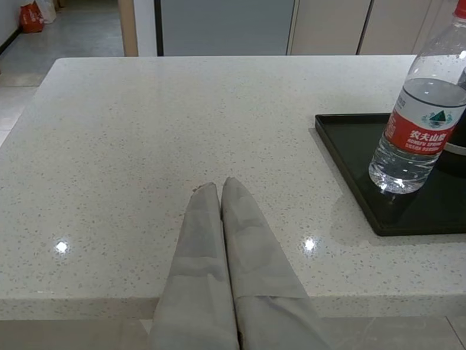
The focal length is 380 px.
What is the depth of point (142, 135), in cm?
56.7
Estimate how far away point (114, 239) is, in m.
0.409
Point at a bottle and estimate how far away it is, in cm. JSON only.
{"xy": [447, 68], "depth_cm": 35.2}
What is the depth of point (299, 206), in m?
0.444
